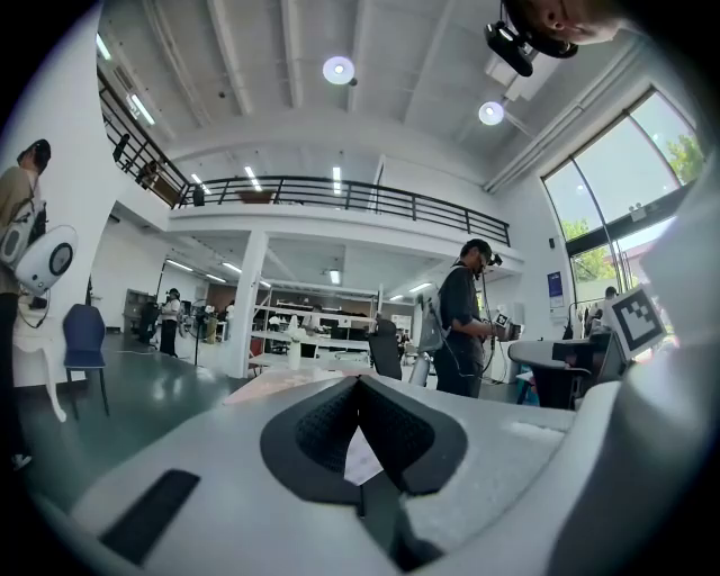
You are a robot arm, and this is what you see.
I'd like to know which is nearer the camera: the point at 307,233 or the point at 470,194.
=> The point at 307,233
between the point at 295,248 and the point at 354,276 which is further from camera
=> The point at 354,276
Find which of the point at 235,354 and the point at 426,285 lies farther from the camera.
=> The point at 426,285
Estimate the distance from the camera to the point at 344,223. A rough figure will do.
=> Around 2.6 metres
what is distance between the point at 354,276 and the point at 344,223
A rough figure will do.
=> Around 2.5 metres
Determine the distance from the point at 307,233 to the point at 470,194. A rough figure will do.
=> Around 4.0 metres
